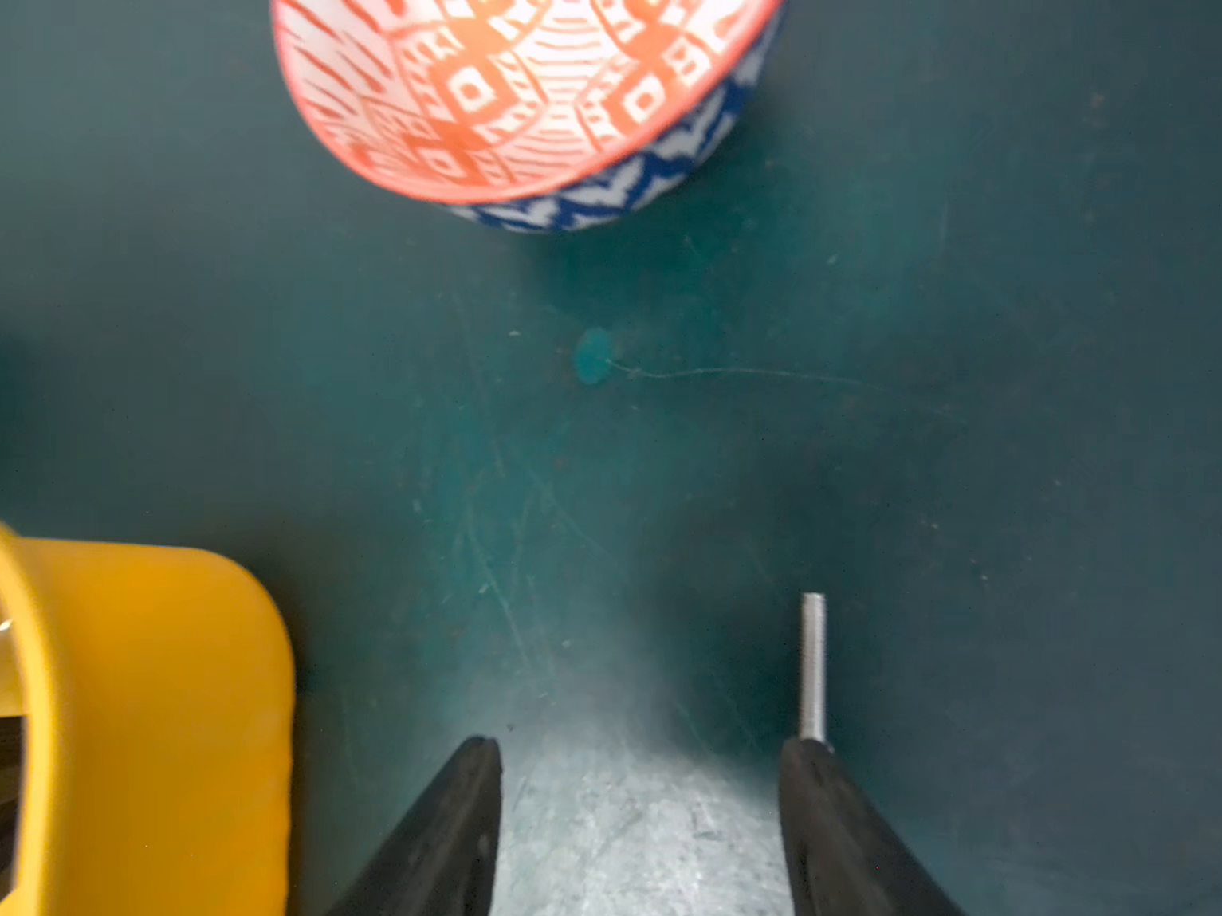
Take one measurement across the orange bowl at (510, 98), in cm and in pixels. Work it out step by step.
True span ≈ 8.8 cm
Edge pixels: (302, 116), (738, 116)
Apparent span = 738 - 302 = 436 px
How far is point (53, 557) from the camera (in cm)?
11.2
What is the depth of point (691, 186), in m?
0.15
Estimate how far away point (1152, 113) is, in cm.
12.2
